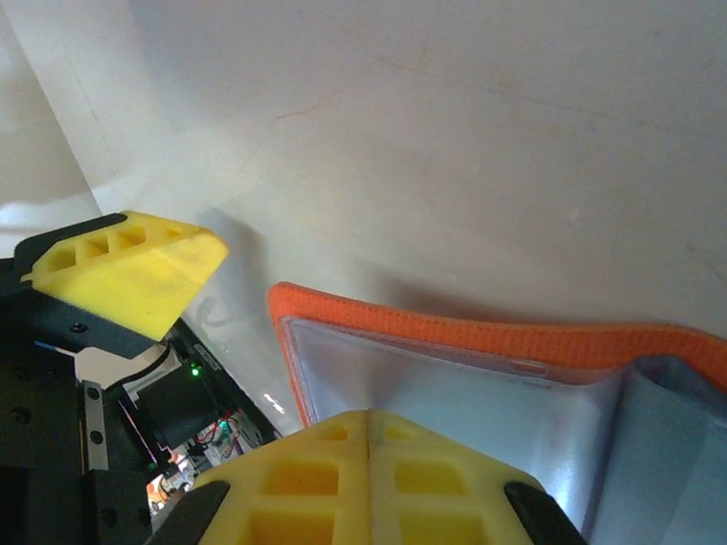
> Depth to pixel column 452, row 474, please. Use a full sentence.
The estimated depth of pixel column 452, row 474 from the camera is 7.1 cm.
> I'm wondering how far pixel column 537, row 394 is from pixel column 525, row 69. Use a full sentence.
The distance separating pixel column 525, row 69 and pixel column 537, row 394 is roughly 5.7 cm.
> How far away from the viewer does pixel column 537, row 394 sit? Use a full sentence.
The camera is separated from pixel column 537, row 394 by 8.4 cm.
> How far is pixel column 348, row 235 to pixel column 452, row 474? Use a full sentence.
Taking depth into account, pixel column 348, row 235 and pixel column 452, row 474 are 7.4 cm apart.
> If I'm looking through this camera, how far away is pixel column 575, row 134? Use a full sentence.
Measured from the camera, pixel column 575, row 134 is 6.6 cm away.
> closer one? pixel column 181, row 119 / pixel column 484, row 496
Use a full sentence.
From the camera's viewpoint, the closer of pixel column 181, row 119 and pixel column 484, row 496 is pixel column 484, row 496.
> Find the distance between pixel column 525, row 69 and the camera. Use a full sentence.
In camera coordinates, pixel column 525, row 69 has a depth of 6.7 cm.
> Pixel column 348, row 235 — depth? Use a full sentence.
Pixel column 348, row 235 has a depth from the camera of 12.9 cm.
